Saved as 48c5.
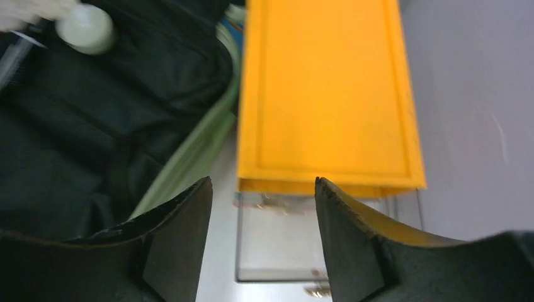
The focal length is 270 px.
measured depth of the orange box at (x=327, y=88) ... 25 cm
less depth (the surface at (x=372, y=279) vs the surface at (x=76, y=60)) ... the surface at (x=372, y=279)
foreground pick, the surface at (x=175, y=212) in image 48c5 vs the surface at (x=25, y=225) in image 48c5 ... the surface at (x=175, y=212) in image 48c5
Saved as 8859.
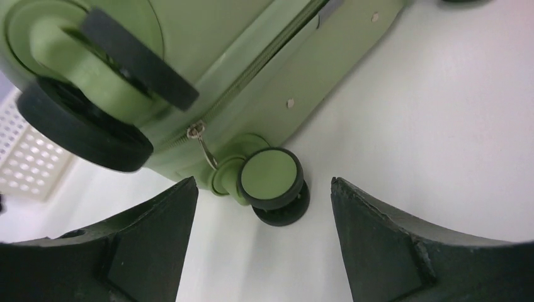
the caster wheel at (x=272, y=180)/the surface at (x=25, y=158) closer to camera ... the caster wheel at (x=272, y=180)
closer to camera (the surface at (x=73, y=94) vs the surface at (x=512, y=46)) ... the surface at (x=73, y=94)
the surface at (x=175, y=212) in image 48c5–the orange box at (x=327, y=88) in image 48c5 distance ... 20 cm
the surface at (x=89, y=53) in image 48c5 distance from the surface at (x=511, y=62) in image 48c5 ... 61 cm
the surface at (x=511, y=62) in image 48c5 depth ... 33 cm
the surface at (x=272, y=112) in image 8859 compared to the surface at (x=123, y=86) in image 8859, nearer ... the surface at (x=123, y=86) in image 8859
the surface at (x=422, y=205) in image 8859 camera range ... 21 cm
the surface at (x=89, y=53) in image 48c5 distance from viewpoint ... 45 cm
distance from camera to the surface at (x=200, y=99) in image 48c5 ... 44 cm
